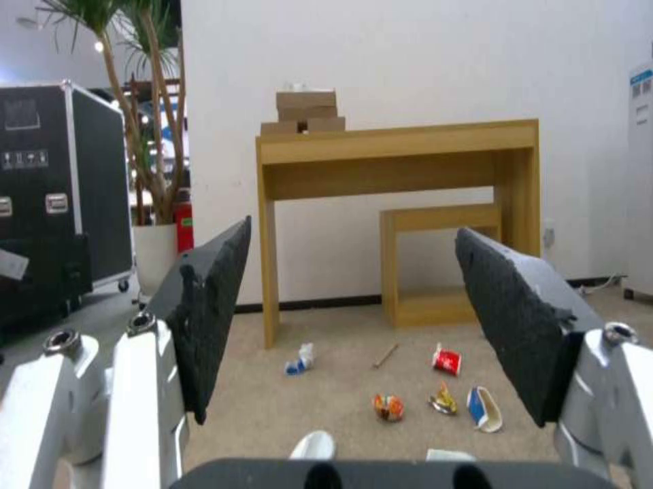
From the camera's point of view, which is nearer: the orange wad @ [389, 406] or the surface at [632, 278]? orange wad @ [389, 406]
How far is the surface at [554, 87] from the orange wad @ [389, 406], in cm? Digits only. 210.5
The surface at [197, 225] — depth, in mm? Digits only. 2136
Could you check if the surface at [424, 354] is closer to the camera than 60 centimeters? nope
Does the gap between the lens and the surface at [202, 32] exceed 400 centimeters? nope
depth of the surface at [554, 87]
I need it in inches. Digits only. 85.0
